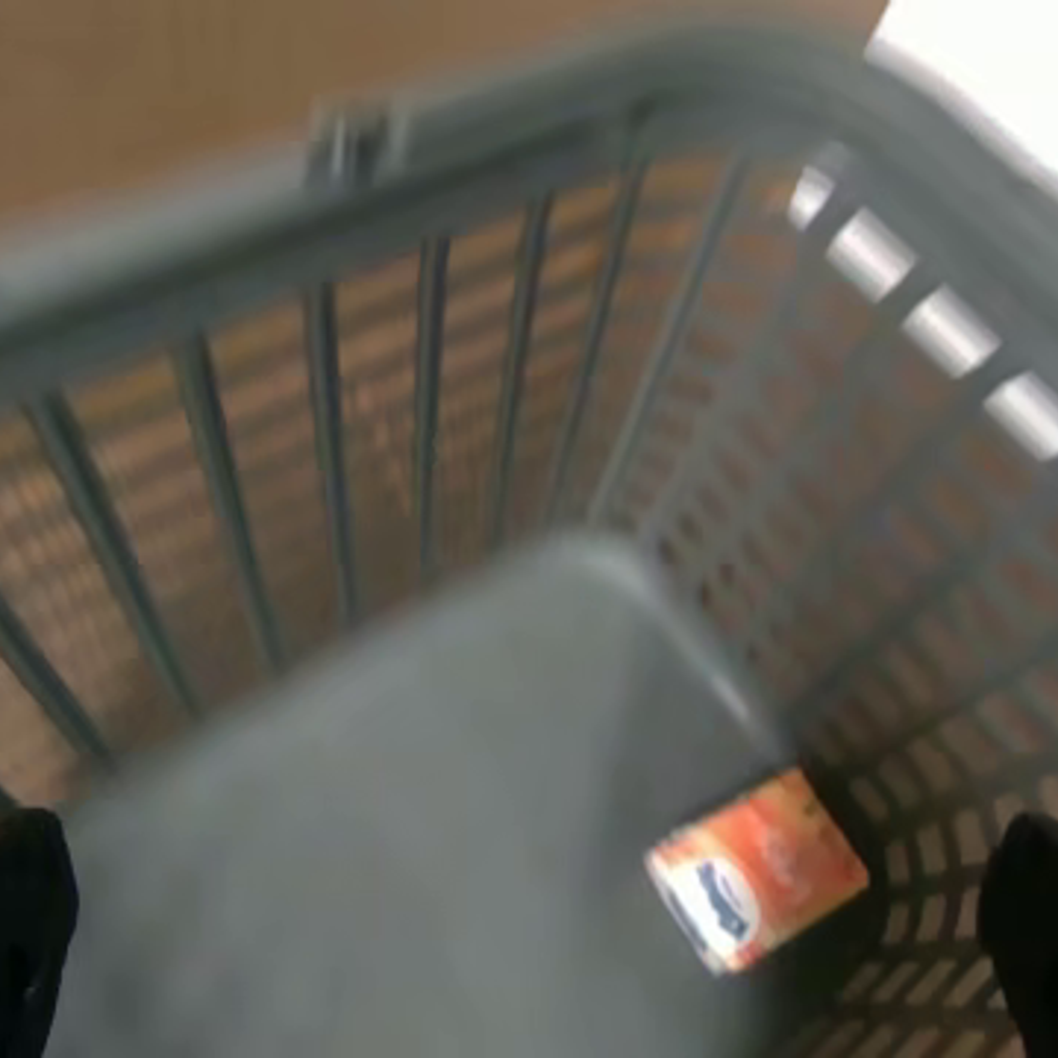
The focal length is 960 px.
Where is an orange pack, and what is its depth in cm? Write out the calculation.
Position in the image: (756, 865)
Edges: (676, 922), (834, 820)
Span in pixels = √((834 - 676)² + (922 - 820)²) = 188 px
Actual span ≈ 8.1 cm
Distance = focal length × actual span / span in pixels = 960 × 8.1 / 188 = 41.4 cm
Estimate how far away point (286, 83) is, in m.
0.385
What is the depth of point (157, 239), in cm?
23.0
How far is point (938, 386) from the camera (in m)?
0.303
